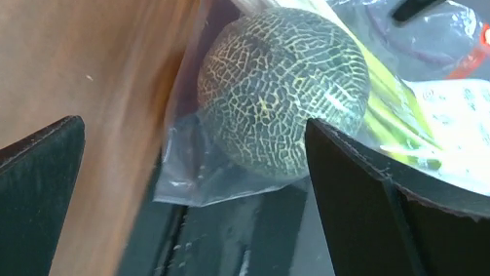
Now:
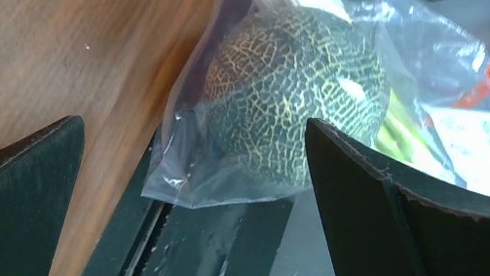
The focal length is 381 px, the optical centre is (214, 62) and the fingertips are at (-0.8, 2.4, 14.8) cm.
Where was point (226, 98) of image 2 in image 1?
[212, 104]
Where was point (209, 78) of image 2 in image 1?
[199, 88]
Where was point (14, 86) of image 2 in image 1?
[29, 122]
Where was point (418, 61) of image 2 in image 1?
[411, 35]
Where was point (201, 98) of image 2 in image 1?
[194, 107]
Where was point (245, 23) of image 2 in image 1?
[223, 33]
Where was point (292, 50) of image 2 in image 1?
[263, 53]
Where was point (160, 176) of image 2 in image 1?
[167, 181]
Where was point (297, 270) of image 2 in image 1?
[321, 251]
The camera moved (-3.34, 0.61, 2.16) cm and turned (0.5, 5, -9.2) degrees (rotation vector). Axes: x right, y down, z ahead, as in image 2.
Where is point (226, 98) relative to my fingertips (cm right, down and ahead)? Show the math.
Match in image 1: (212, 104)
Lens distortion: small
With the camera's turn undone = (212, 104) rotated by (-0.5, -5, 9.2) degrees = (172, 104)
Shift in x = 172 − 226 = -54 px
Pixels from centre = 172 − 214 = -42 px
Depth = (focal length × move right − pixels from centre × move ahead) ÷ shift = (381 × (-3.34) − (-42) × 2.16) ÷ (-54) = (-1272.54 − (-90.72)) ÷ (-54) = -1181.82 ÷ (-54) = 21.9 cm
Right of the camera = (x − centre x) × depth ÷ focal length = (226 − 214) × 21.9 ÷ 381 = 0.7 cm
Down from the camera = (y − centre y) × depth ÷ focal length = (98 − 62) × 21.9 ÷ 381 = 2.1 cm
Offset = (right, down, depth) − fingertips = (0.7, 2.1, 21.9) − (-0.8, 2.4, 14.8) = (1.5, -0.3, 7.1) cm
Between the fingers? no
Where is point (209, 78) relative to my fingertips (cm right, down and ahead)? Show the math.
Match in image 1: (199, 88)
Lens distortion: small
With the camera's turn undone = (199, 88) rotated by (-0.5, -5, 9.2) degrees = (161, 86)
Shift in x = 161 − 209 = -48 px
Pixels from centre = 161 − 214 = -53 px
Depth = (focal length × move right − pixels from centre × move ahead) ÷ shift = (381 × (-3.34) − (-53) × 2.16) ÷ (-48) = (-1272.54 − (-114.48)) ÷ (-48) = -1158.06 ÷ (-48) = 24.1 cm
Right of the camera = (x − centre x) × depth ÷ focal length = (209 − 214) × 24.1 ÷ 381 = -0.3 cm
Down from the camera = (y − centre y) × depth ÷ focal length = (78 − 62) × 24.1 ÷ 381 = 1.0 cm
Offset = (right, down, depth) − fingertips = (-0.3, 1.0, 24.1) − (-0.8, 2.4, 14.8) = (0.5, -1.4, 9.3) cm
Between the fingers? no
